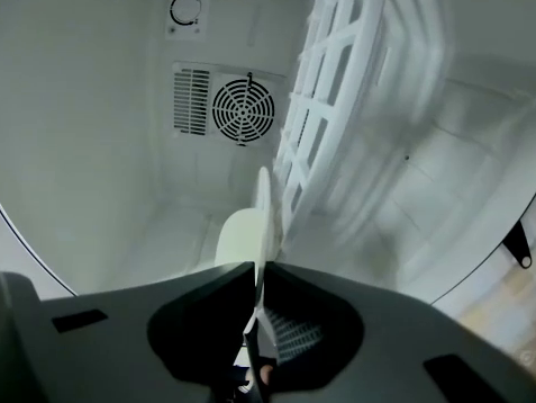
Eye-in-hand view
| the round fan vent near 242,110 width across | 3.1in |
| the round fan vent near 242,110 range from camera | 8.0in |
